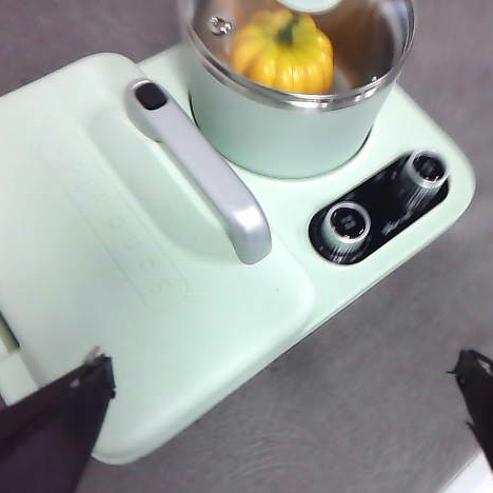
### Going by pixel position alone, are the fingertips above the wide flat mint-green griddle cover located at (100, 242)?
No.

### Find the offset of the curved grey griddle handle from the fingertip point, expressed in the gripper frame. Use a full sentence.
I'd say 53 mm to the left, 17 mm up and 184 mm forward.

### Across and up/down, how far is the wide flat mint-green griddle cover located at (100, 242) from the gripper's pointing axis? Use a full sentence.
Move the gripper 119 mm to the left and 29 mm down.

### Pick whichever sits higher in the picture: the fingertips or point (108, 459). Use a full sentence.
In the picture, the fingertips appear higher than point (108, 459).

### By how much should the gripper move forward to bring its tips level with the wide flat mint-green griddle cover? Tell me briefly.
Approximately 183 mm.

